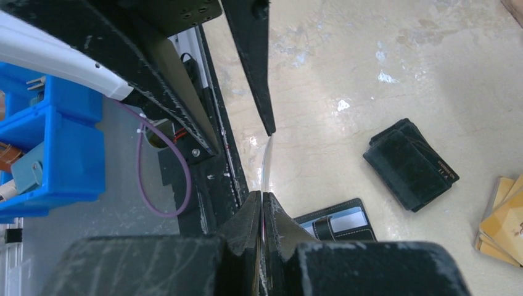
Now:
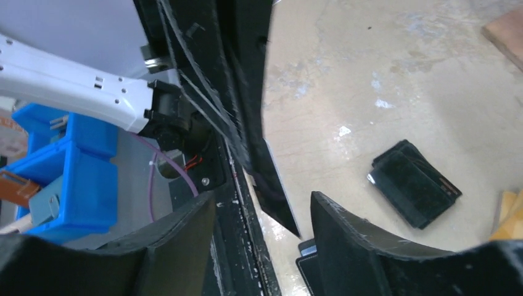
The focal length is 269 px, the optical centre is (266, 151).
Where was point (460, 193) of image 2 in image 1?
[457, 177]
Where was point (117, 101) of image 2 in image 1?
[97, 66]
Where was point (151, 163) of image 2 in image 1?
[139, 130]
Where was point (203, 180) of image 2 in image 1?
[194, 151]
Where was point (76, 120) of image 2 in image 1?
[54, 83]
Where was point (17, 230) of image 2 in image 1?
[1, 197]
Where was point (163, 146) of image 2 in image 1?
[149, 115]
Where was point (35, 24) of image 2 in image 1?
out of view
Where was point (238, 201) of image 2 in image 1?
[229, 174]
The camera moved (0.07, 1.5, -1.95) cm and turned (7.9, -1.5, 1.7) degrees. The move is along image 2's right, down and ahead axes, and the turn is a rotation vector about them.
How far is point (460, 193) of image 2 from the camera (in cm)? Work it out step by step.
Same point in image 1: (457, 177)
Lens distortion: small
Corrected for the turn = (457, 177) rotated by (-7.9, 1.5, -1.7) degrees = (473, 210)
Parallax in y = 210 - 193 = 17 px
Pixels from centre = 210 - 151 = 59 px
Depth = (focal length * move down - pixels from centre * move ahead) / parallax = (269 * 1.5 - 59 * (-1.95)) / 17 = (403.5 - (-115.05)) / 17 = 518.55 / 17 = 30.5 cm
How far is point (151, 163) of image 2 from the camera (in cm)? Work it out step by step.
Same point in image 1: (139, 130)
Lens distortion: small
Corrected for the turn = (139, 130) rotated by (-7.9, 1.5, -1.7) degrees = (148, 171)
Parallax in y = 171 - 163 = 8 px, too small to triangulate
Depth by eye: about 54.1 cm
